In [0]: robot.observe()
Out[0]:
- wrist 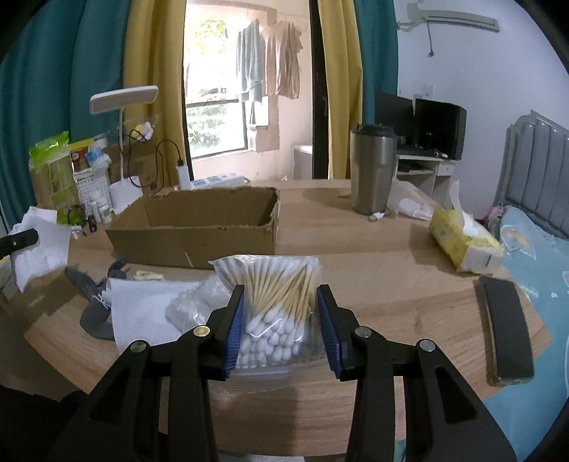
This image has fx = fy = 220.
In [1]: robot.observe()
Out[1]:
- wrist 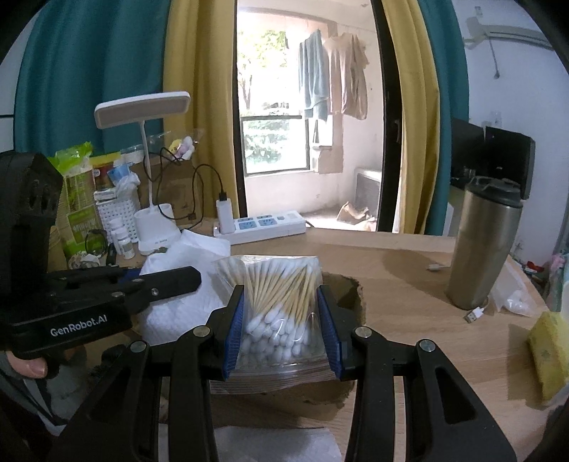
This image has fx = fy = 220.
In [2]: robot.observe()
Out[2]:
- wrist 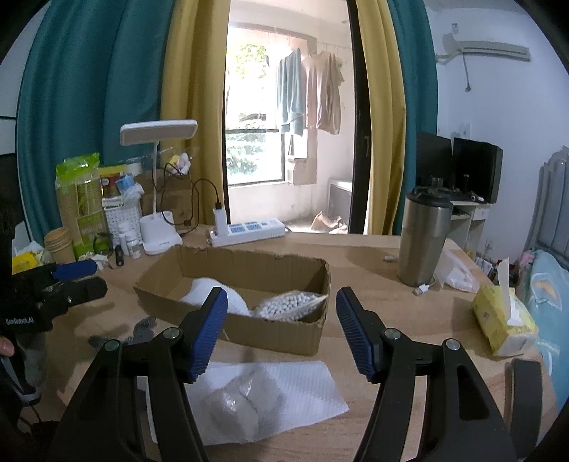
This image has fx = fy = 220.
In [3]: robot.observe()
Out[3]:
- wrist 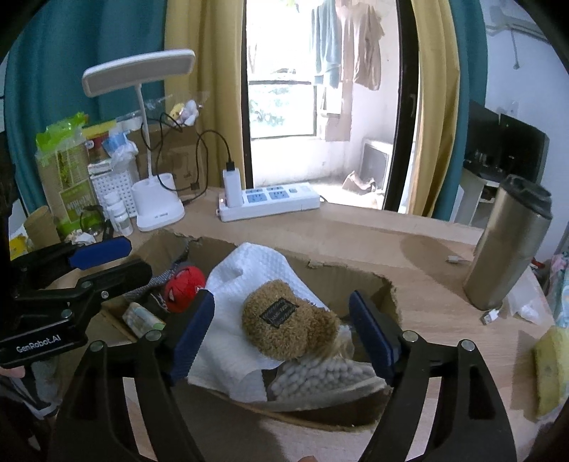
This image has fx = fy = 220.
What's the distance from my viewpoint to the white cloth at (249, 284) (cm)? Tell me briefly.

About 16.9 cm from the camera.

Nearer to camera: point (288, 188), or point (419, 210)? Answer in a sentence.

Point (288, 188) is the nearer one.

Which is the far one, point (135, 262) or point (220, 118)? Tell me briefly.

Point (220, 118).

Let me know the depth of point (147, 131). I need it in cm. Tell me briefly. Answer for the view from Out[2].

About 30.8 cm from the camera.

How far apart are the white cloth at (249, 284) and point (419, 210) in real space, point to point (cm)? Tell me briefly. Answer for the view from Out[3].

About 90.3 cm, straight-line.

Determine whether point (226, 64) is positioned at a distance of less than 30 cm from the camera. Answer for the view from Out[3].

No.

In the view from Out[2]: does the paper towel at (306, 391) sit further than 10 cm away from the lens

Yes.

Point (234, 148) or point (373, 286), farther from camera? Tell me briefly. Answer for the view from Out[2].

point (234, 148)

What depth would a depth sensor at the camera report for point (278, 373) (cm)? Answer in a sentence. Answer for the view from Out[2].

The camera is 19.2 cm from point (278, 373).

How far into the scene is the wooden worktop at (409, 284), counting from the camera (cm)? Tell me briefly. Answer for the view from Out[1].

Roughly 27.5 cm.

